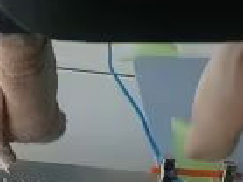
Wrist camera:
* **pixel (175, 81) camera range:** 101.1 cm
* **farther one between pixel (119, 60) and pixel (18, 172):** pixel (119, 60)
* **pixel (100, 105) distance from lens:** 106.6 cm
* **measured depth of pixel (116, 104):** 106.8 cm
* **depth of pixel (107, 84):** 106.4 cm
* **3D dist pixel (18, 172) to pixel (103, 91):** 47.5 cm
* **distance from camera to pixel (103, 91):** 106.4 cm
